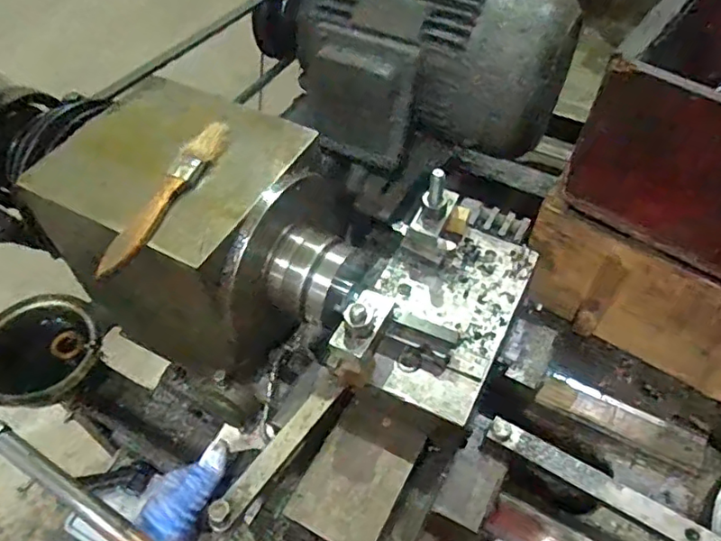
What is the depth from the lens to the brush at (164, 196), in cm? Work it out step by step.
Edge pixels: (225, 122), (95, 277)
Physical span across the line of sight ≈ 14.2 cm
Apparent span = sqrt((225 - 95)^2 + (277 - 122)^2) = 202 px
Focal length ≈ 580 px
Depth = focal length * physical span / apparent span = 580 * 14.2 / 202 = 40.8 cm
